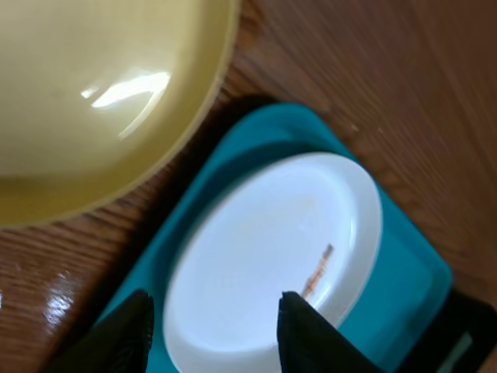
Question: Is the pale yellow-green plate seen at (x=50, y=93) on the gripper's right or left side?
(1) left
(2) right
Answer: (1)

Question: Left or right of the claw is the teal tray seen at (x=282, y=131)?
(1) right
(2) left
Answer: (1)

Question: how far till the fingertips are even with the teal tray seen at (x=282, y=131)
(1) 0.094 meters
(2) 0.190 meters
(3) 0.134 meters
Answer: (3)

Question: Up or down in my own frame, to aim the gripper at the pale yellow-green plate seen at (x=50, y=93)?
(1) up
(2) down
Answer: (1)

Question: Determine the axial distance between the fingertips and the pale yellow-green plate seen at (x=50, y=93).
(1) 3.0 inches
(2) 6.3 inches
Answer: (1)

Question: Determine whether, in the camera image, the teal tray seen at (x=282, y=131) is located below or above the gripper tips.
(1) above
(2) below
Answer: (1)

